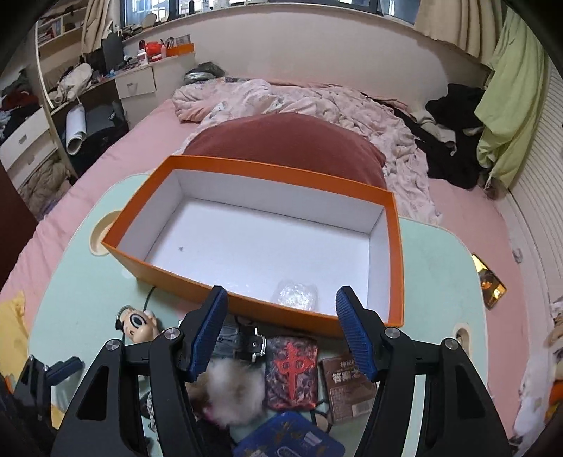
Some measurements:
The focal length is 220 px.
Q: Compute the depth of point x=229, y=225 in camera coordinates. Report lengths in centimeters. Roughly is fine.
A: Approximately 21 centimeters.
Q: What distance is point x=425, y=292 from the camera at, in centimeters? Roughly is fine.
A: Approximately 18 centimeters.
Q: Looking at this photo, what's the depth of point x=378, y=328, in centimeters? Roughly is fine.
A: Approximately 8 centimeters.
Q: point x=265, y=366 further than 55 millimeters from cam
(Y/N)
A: Y.
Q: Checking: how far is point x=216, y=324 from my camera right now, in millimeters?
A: Approximately 92 millimeters.
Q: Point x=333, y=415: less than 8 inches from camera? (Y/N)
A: Y.
